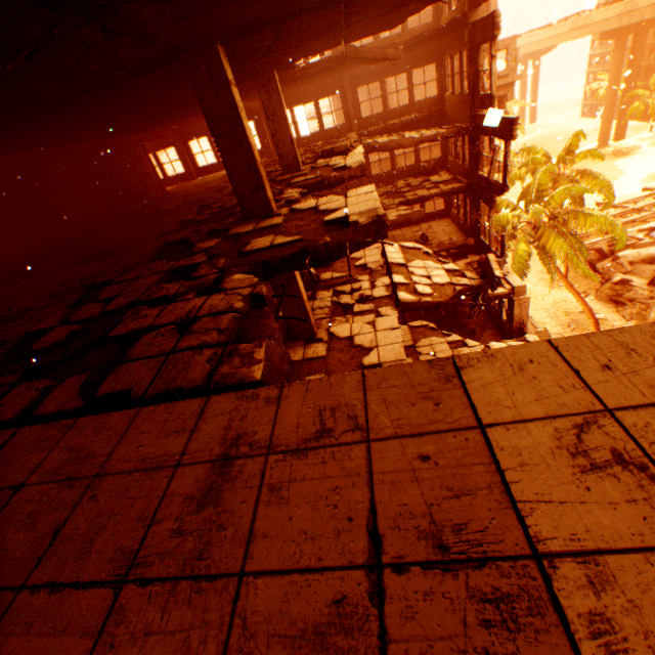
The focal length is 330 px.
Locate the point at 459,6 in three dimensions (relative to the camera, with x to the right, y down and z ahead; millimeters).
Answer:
(5236, -12774, 13039)

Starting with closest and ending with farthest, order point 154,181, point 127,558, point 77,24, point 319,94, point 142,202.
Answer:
point 127,558 < point 77,24 < point 142,202 < point 154,181 < point 319,94

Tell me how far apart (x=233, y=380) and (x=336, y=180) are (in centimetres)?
753

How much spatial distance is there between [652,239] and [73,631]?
39.0 metres

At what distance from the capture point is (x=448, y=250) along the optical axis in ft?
56.0

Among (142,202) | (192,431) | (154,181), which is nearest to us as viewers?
(192,431)

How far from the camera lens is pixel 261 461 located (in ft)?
5.79

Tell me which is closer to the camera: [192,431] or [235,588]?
[235,588]

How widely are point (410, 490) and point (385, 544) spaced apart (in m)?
0.24

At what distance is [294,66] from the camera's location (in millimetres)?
9555

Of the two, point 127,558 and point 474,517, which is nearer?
point 474,517

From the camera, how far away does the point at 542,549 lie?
1.15 m

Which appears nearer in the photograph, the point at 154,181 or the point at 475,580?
the point at 475,580

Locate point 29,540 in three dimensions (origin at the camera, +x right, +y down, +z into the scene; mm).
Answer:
(-1575, 1127, 1729)

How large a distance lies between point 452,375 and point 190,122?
65.3ft

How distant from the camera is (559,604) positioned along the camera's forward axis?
1.03 meters

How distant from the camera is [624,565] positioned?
1.06 m

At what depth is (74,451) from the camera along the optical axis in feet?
7.29

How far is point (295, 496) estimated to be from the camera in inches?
60.9

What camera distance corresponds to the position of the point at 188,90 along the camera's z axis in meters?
8.06

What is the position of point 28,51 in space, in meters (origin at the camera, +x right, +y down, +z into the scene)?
(-2.98, -2.75, 3.26)

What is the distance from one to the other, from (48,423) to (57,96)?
5.62 meters

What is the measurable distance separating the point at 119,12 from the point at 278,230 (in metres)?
2.98
